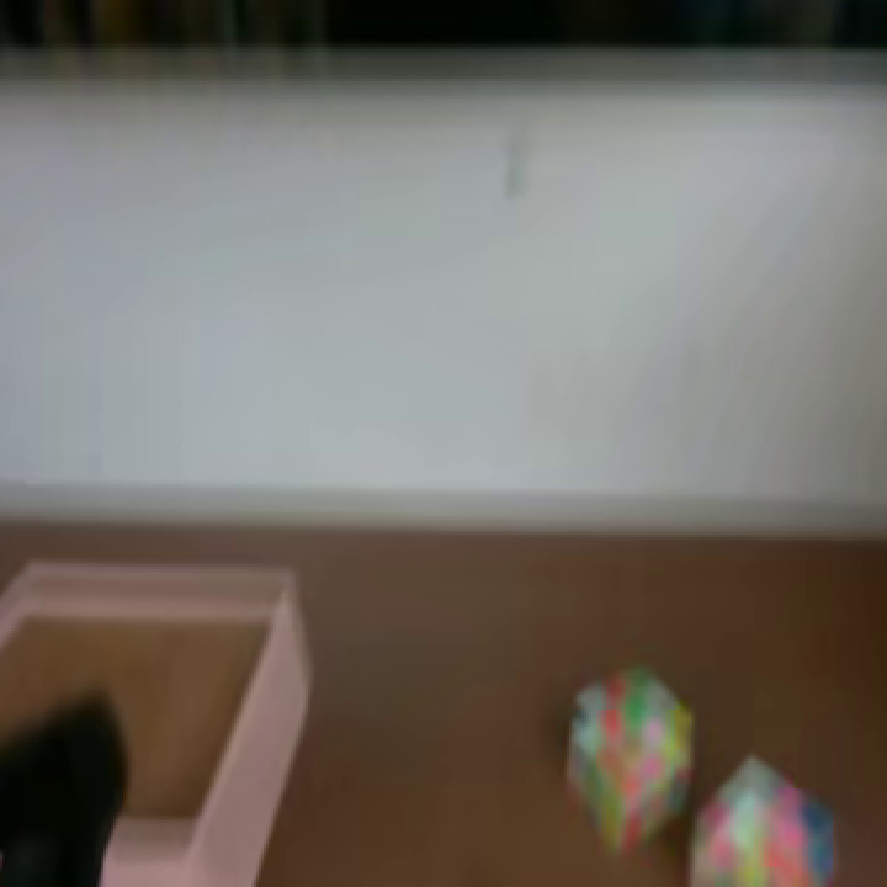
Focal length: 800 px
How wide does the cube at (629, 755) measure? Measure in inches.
About 3.5 in across.
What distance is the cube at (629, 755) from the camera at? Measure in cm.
Approximately 48.0 cm.
